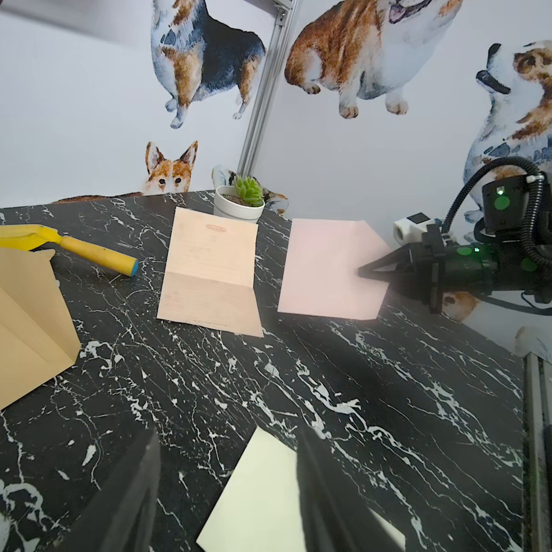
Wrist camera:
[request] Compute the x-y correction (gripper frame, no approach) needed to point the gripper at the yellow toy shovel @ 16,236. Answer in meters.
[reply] left by 0.267m, down by 0.053m
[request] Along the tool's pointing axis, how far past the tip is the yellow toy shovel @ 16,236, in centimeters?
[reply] about 30.1cm
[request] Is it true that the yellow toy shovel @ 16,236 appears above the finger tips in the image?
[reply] yes
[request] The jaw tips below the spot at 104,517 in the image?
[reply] no
